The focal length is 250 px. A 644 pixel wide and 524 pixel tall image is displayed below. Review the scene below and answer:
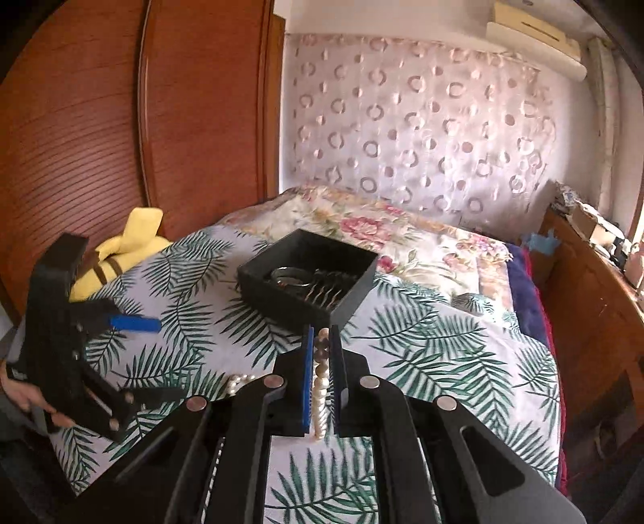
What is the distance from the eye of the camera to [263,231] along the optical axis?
0.99 m

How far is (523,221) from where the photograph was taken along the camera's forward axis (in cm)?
151.2

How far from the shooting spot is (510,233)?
1.62m

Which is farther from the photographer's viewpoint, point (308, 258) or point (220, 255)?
point (220, 255)

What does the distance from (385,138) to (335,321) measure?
1973mm

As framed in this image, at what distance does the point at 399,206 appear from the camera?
2025 mm

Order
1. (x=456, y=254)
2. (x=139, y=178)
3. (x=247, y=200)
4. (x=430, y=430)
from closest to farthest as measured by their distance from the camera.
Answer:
(x=430, y=430) < (x=139, y=178) < (x=456, y=254) < (x=247, y=200)

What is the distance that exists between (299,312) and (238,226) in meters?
0.83

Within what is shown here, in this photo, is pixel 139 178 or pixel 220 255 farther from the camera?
pixel 139 178

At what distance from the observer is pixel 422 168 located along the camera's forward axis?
176.8 centimetres

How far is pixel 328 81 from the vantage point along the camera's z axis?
1681 mm

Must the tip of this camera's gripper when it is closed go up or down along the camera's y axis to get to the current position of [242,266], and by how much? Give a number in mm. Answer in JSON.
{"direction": "up", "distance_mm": 43}

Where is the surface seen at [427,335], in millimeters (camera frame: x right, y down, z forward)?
(129, 77, 275)

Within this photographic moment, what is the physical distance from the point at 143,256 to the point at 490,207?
220.8 centimetres

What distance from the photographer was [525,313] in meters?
0.69

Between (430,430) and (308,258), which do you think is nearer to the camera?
(430,430)

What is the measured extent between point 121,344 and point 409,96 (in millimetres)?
2158

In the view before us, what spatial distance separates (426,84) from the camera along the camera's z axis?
137.7cm

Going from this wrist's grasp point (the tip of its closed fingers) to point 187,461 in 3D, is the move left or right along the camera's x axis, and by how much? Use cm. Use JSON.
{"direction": "left", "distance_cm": 3.6}

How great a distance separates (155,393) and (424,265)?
956 millimetres

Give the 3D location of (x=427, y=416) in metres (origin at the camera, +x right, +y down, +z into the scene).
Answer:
(0.036, 0.048, 0.067)

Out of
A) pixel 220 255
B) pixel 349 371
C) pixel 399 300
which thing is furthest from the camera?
pixel 220 255

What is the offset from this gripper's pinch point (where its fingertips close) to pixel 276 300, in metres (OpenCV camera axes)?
(-0.048, -0.006, 0.131)

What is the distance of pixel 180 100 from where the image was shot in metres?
0.69

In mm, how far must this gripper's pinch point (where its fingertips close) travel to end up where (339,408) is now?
56

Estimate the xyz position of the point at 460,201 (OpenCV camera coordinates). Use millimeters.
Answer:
(1148, -580, 1748)

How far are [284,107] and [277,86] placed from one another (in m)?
0.22
